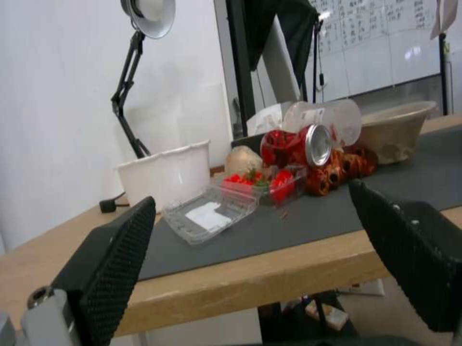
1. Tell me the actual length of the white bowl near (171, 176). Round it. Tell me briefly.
around 0.19 meters
